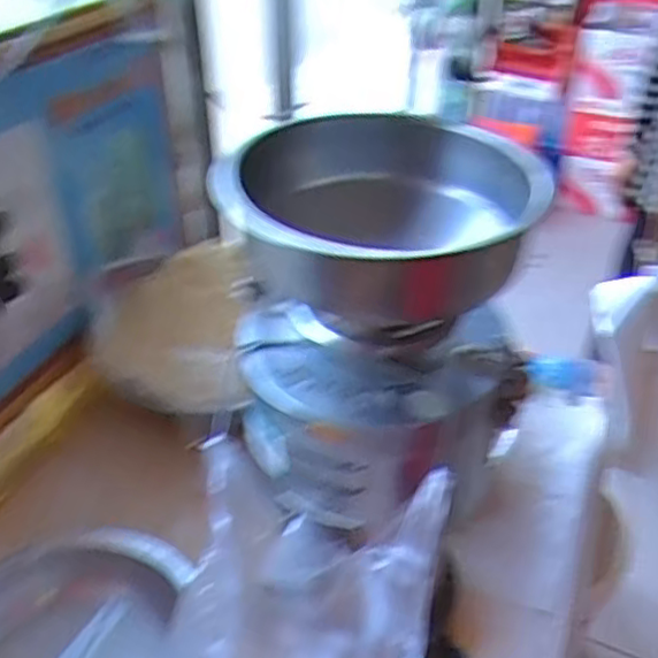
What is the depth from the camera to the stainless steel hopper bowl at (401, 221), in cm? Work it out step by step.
Opposite edges: (207, 187), (555, 187)
True span parallel to the image plane ≈ 29.3 cm
Span in pixels = 555 − 207 = 348 px
Focal length ≈ 740 px
Depth = focal length × true span / span in pixels = 740 × 29.3 / 348 = 62.3 cm
